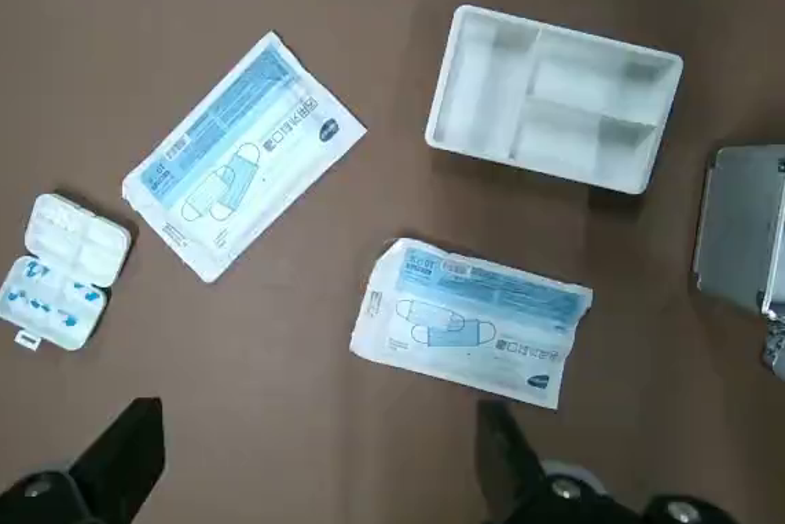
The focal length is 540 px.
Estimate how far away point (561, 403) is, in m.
0.612
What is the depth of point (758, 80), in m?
0.561
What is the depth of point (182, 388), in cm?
62.2
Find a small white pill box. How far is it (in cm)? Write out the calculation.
Location: (51, 295)
Endpoints: (31, 349), (88, 210)
Size in the image = √((88 − 31)² + (349 − 210)²) = 150 px
Actual size ≈ 17.6 cm
Distance = focal length × actual size ÷ size in the image = 540 × 17.6 ÷ 150 = 63.4 cm
